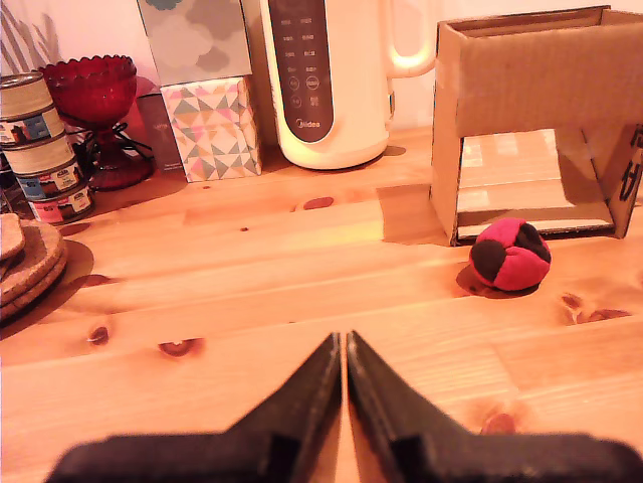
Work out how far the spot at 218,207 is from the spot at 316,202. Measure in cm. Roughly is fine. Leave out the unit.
12

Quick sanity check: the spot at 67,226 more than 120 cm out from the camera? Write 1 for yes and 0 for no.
0

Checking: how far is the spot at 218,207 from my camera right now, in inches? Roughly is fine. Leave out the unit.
21

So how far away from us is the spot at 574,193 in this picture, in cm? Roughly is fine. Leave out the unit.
41

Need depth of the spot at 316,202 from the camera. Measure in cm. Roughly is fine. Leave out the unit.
52

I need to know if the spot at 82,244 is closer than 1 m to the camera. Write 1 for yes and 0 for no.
1

